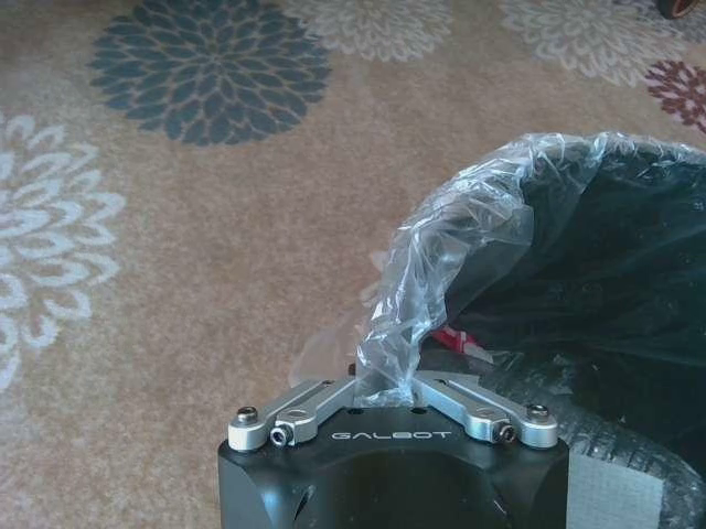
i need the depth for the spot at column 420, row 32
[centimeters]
82.5

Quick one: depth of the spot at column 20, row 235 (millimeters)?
521

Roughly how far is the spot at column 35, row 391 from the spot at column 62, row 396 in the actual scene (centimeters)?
2.7

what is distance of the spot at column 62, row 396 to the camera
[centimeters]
44.9

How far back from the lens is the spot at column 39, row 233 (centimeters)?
52.6

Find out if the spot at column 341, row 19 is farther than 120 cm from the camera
Nope.

